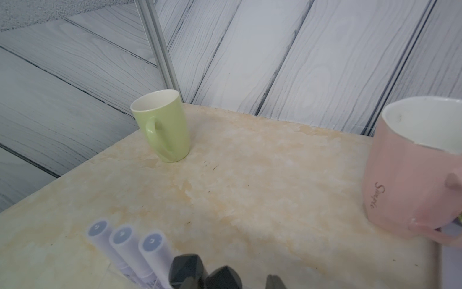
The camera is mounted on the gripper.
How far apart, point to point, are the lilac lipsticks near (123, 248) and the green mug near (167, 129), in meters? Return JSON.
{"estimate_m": 0.216}
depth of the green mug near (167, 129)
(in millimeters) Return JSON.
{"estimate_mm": 315}
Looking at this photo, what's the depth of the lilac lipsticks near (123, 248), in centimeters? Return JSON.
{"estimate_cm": 11.7}
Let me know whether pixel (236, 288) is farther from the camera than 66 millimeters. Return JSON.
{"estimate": true}
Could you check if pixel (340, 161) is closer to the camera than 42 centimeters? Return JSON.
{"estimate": true}
